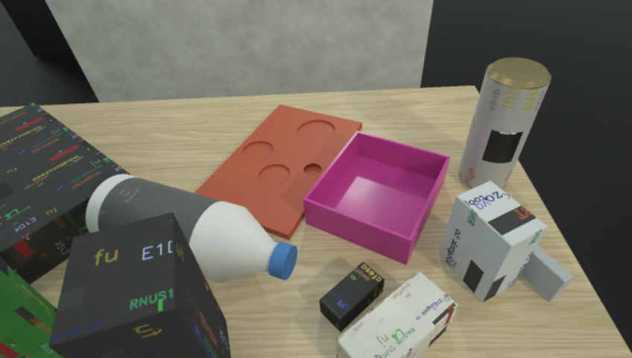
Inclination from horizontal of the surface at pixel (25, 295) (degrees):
90°
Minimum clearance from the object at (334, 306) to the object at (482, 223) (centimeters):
6.8 cm
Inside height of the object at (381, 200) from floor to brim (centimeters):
3.5 cm
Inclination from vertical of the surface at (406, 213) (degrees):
90°
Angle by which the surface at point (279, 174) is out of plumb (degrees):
90°
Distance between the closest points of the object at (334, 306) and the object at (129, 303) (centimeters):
7.9 cm
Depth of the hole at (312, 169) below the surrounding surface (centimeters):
0.6 cm
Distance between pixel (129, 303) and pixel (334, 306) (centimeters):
16.4 cm
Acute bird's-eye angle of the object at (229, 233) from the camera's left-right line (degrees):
22°
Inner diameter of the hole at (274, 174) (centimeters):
3.7 cm
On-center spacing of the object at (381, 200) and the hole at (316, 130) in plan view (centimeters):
14.1 cm
